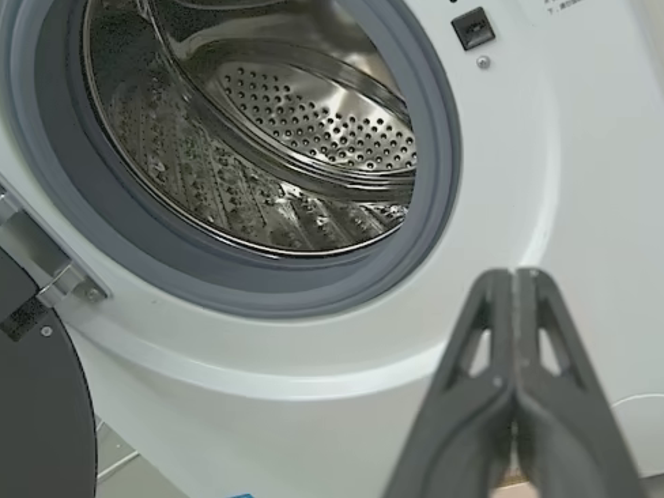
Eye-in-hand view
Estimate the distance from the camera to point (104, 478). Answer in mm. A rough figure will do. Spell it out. one thousand three hundred sixty-one millimetres
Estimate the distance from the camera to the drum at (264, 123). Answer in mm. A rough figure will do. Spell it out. nine hundred eighty-four millimetres
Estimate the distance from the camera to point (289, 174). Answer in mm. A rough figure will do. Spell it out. nine hundred ninety-one millimetres
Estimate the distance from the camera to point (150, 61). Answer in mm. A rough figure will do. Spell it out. nine hundred fourteen millimetres
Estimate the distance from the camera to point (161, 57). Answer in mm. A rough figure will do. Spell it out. nine hundred thirty millimetres
